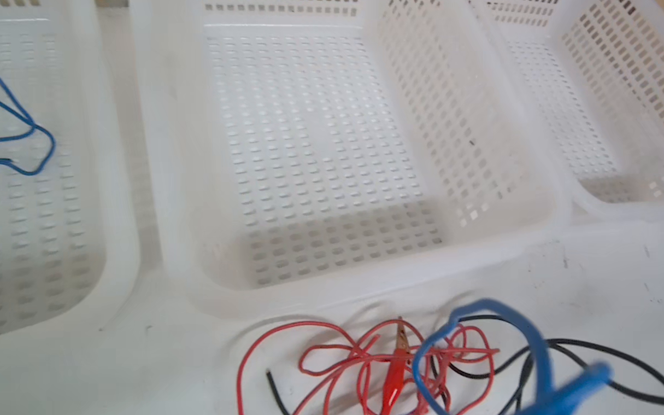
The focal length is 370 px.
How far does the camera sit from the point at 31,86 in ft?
1.078

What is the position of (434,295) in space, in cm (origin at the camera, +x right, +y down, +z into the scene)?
(9.1, 7.3, 30.8)

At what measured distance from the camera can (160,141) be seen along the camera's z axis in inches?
8.05

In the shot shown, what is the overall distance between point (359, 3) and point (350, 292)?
0.349 metres

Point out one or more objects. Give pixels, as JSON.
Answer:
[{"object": "black cable", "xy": [632, 360]}]

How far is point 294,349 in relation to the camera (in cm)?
27.0

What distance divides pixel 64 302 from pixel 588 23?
2.071ft

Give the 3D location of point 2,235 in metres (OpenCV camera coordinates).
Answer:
(-0.223, 0.020, 0.268)

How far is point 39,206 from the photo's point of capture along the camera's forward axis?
0.282 m

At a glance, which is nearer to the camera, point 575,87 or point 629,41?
point 629,41

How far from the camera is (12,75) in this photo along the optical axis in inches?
13.01

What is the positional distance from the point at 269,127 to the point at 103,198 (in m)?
0.188

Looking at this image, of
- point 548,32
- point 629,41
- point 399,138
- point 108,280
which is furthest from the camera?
point 548,32

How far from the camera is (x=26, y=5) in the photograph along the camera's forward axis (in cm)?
35.3

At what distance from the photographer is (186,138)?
9.44 inches

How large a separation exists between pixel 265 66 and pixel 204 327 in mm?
245

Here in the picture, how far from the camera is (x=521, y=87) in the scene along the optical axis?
0.294m

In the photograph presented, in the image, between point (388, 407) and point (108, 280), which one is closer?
point (108, 280)
